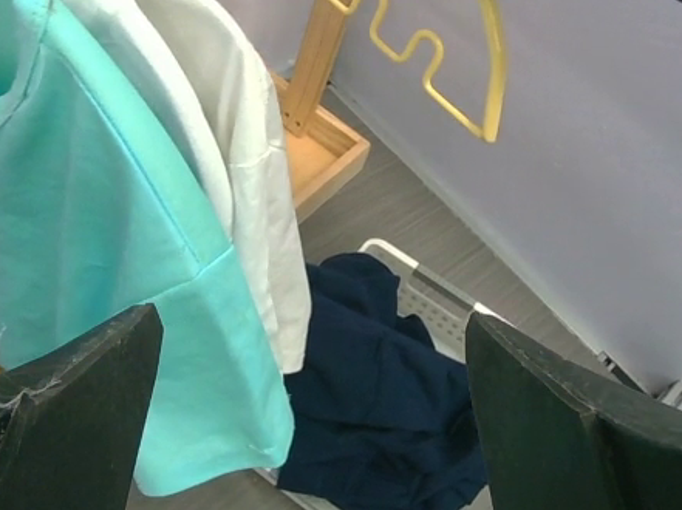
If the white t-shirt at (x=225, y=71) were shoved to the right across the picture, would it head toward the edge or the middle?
the middle
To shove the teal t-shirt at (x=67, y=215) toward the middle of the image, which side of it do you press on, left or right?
left
